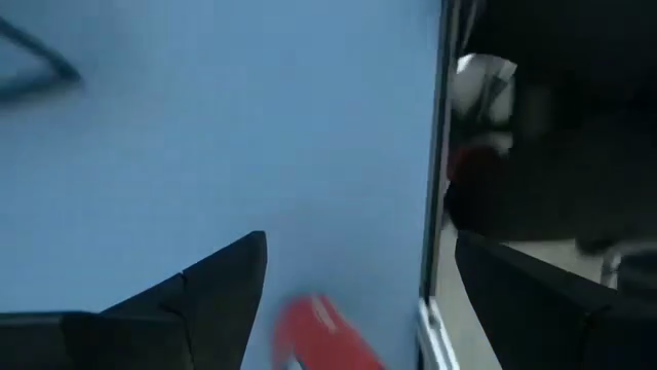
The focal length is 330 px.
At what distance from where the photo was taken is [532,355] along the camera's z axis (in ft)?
0.239

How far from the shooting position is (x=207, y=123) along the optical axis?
10.77 inches

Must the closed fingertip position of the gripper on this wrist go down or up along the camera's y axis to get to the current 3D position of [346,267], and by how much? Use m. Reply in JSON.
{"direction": "down", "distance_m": 0.059}

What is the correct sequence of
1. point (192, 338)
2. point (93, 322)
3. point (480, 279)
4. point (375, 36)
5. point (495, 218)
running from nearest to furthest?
point (93, 322) → point (192, 338) → point (480, 279) → point (375, 36) → point (495, 218)

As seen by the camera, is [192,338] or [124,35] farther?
[124,35]

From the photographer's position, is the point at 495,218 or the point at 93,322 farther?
the point at 495,218

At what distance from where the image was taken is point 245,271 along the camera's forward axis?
0.086 m

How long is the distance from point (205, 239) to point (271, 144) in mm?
99

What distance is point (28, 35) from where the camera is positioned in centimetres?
22.6

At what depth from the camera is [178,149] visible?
0.266 metres

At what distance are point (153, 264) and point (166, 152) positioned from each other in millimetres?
90

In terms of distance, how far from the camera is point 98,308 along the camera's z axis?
0.249 metres

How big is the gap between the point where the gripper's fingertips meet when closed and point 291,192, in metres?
0.201

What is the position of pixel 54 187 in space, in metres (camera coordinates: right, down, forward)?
(-0.199, -0.001, 0.235)

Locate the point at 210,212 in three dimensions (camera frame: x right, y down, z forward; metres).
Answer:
(-0.101, 0.020, 0.278)

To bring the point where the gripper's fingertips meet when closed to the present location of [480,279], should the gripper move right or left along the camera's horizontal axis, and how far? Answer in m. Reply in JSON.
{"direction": "right", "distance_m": 0.031}

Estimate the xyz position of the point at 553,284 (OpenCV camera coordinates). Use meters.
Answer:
(0.046, 0.020, 0.069)

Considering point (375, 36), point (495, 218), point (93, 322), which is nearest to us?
point (93, 322)

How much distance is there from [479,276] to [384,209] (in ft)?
0.820

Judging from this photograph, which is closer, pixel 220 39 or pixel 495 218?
pixel 220 39

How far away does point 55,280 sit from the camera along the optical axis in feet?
0.782

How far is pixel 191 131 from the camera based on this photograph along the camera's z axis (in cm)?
26.9

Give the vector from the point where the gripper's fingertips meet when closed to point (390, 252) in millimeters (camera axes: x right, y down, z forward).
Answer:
(51, 47, 237)

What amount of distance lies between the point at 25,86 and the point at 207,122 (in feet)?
0.392

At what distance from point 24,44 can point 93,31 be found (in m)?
0.043

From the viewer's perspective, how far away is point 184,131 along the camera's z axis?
0.267 meters

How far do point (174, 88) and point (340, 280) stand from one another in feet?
0.737
